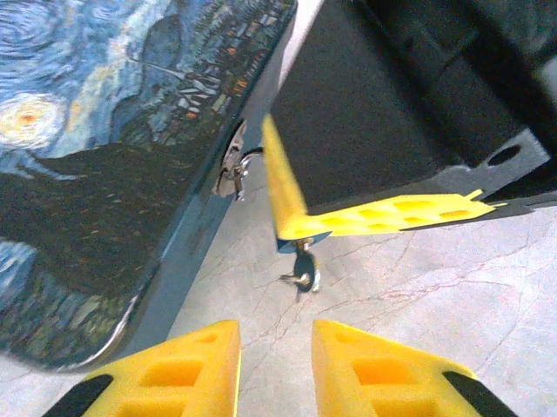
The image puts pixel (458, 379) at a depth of 6 cm.
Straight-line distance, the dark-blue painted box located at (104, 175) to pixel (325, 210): 7 cm.
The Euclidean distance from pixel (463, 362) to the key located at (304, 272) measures 11 cm.
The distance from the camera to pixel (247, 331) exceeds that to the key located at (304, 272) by 4 cm.
